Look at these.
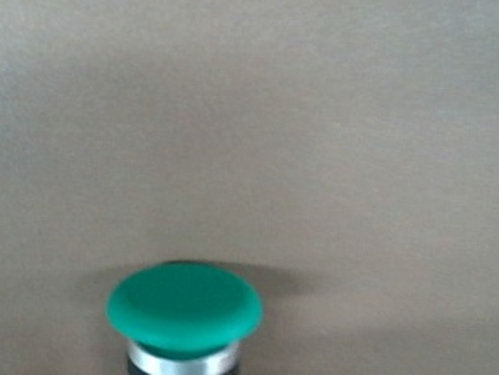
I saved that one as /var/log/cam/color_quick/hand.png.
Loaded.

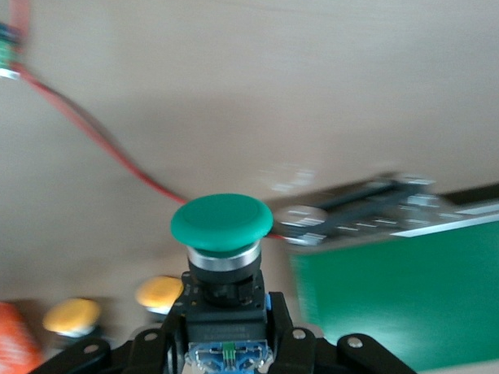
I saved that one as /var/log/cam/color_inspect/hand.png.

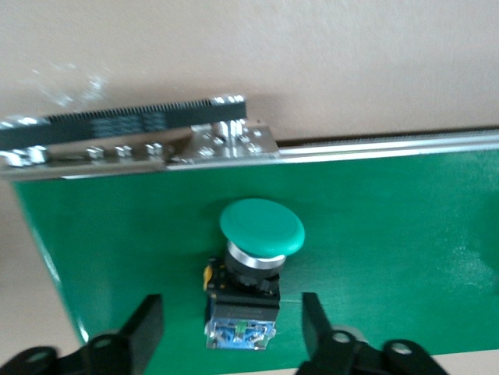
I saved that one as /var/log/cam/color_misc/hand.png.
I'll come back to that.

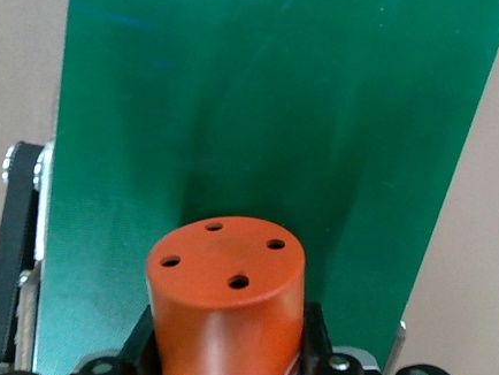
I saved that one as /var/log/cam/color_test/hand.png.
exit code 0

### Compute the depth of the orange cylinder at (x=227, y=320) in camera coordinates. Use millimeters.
approximately 113 millimetres

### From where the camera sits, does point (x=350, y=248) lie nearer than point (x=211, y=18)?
no

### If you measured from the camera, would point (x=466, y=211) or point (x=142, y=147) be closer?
point (x=142, y=147)

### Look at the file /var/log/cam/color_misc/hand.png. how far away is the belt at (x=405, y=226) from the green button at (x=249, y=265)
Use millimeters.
approximately 88 millimetres

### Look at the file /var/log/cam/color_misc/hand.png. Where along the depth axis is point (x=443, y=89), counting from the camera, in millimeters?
approximately 205 millimetres

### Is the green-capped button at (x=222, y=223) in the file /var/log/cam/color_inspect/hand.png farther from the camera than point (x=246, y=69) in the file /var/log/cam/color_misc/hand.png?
no

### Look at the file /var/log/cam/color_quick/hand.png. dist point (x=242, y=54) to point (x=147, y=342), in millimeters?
approximately 74 millimetres

